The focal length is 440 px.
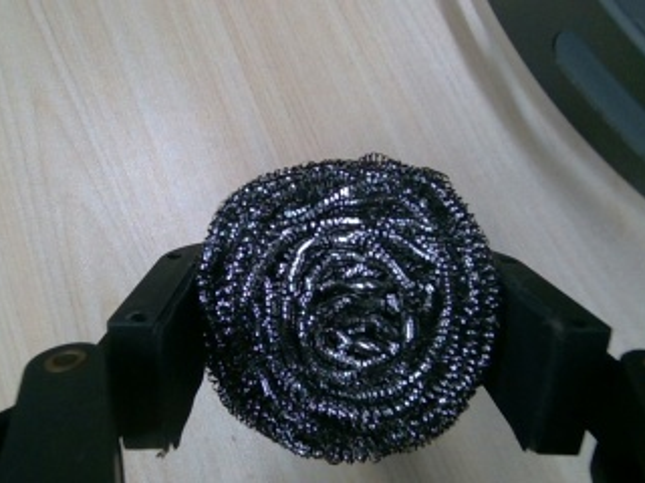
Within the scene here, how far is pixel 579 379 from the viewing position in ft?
0.211

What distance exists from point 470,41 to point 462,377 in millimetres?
127

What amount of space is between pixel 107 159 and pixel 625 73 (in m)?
0.164

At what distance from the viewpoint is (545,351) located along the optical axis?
0.065 m

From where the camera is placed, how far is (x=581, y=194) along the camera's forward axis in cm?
14.5

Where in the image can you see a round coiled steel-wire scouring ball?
[349,310]

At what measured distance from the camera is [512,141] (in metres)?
0.148

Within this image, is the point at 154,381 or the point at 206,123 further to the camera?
the point at 206,123

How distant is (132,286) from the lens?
154mm

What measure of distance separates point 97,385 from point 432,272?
4.8 cm

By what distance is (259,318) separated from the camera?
64mm

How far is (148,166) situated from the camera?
6.20 inches

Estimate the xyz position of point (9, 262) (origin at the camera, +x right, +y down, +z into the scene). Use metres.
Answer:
(-0.119, 0.008, 0.158)

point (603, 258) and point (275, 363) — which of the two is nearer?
point (275, 363)

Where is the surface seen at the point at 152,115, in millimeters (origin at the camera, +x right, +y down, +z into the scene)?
(-64, -47, 159)

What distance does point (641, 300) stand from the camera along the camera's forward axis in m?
0.141

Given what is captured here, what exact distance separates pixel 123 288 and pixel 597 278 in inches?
6.22
